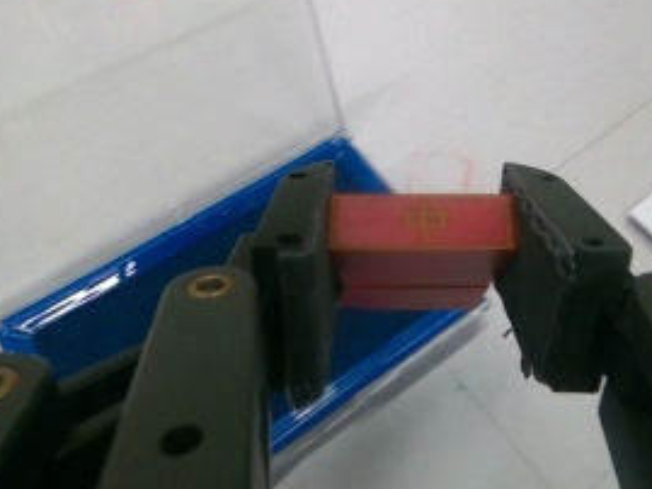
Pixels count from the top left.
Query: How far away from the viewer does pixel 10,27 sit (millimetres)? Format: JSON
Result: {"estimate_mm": 257}
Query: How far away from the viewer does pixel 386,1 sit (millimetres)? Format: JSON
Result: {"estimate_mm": 260}
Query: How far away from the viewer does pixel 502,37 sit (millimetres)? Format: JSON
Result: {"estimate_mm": 247}
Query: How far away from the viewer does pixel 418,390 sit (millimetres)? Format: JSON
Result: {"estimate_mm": 173}
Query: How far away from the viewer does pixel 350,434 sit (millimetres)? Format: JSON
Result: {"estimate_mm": 168}
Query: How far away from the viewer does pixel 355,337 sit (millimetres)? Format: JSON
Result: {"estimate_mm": 167}
